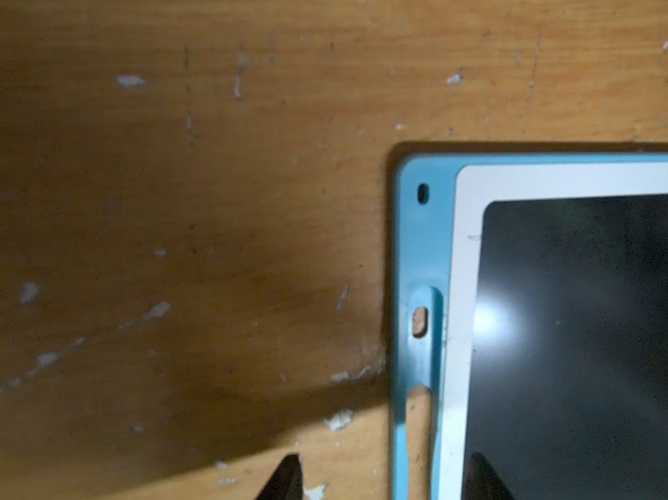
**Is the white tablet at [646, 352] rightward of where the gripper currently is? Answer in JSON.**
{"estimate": true}

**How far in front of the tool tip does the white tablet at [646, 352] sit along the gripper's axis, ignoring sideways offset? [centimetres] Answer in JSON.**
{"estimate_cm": 4.1}

